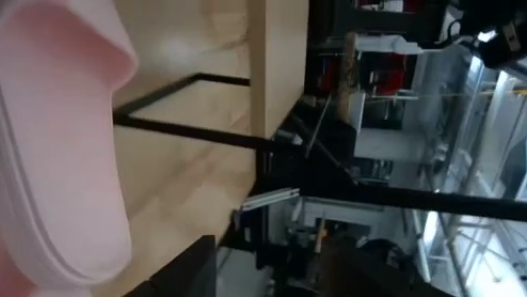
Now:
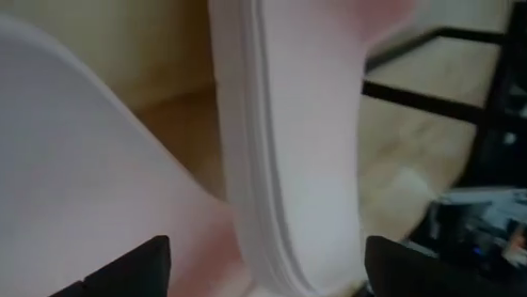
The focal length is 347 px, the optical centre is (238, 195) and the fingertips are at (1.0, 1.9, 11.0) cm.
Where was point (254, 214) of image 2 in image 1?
[17, 224]
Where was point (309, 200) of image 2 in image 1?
[72, 207]
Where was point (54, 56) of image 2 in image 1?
out of view
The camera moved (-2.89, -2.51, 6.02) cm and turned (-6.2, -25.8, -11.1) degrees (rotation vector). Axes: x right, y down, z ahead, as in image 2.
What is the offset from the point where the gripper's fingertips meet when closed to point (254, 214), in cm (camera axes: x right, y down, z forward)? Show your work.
In image 1: (17, 224)
Lens distortion: small
With the camera's turn undone = (17, 224) rotated by (6.2, 25.8, 11.1) degrees = (199, 162)
Disparity in x = 199 - 254 = -55 px
Pixels from centre = 199 - 238 = -39 px
Depth = (focal length * move right - pixels from centre * move ahead) / disparity = (347 * (-2.89) - (-39) * 6.02) / (-55) = (-1002.83 - (-234.78)) / (-55) = -768.05 / (-55) = 14.0 cm
Right of the camera = (x - centre x) * depth / focal length = (254 - 238) * 14.0 / 347 = 0.6 cm
Down from the camera = (y - centre y) * depth / focal length = (214 - 195) * 14.0 / 347 = 0.8 cm
From the fingertips = (right, down, depth) - fingertips = (0.6, 0.8, 14.0) - (1.0, 1.9, 11.0) = (-0.4, -1.1, 3.0) cm
If I closed now, would that point be between the fingertips? no
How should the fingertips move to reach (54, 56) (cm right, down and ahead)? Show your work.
In image 1: out of view, so can't triangulate
Estimated depth ≈ 11.5 cm
Right of the camera = (x - centre x) * depth / focal length = (54 - 238) * 11.5 / 347 = -6.1 cm
Down from the camera = (y - centre y) * depth / focal length = (56 - 195) * 11.5 / 347 = -4.6 cm
From the fingertips = (right, down, depth) - fingertips = (-6.1, -4.6, 11.5) - (1.0, 1.9, 11.0) = (-7.1, -6.5, 0.5) cm
If I closed now, would that point be between the fingertips? no
